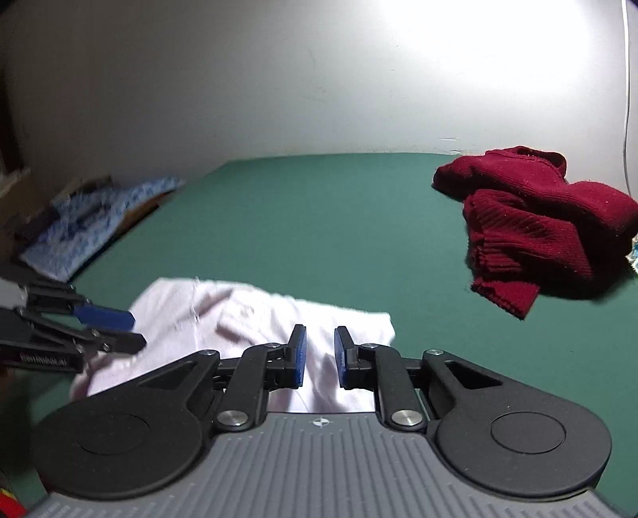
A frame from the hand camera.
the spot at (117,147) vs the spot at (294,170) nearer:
The spot at (294,170).
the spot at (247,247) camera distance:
0.37 m.
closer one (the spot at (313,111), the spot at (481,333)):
The spot at (481,333).
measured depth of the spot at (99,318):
0.20 m.
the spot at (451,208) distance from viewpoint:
0.38 m.
